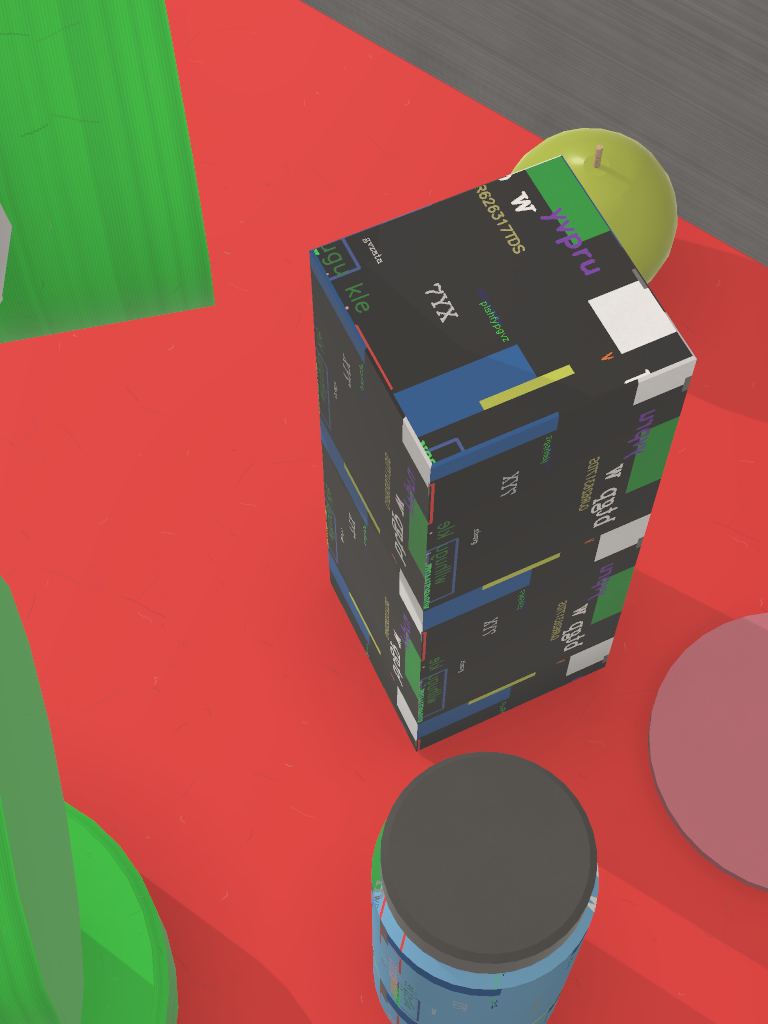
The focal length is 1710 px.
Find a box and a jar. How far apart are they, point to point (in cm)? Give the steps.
Box: pixel (489, 441), depth ≈ 41.1 cm
Jar: pixel (480, 893), depth ≈ 42.8 cm
Offset across the image ≈ 11.3 cm
Depth offset = 42.8 − 41.1 = 1.7 cm
Distance = √(offset across the image² + depth offset²) = √(11.3² + 1.7²) = 11.4 cm
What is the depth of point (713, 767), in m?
0.577
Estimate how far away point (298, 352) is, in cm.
66.0
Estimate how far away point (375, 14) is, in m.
1.303
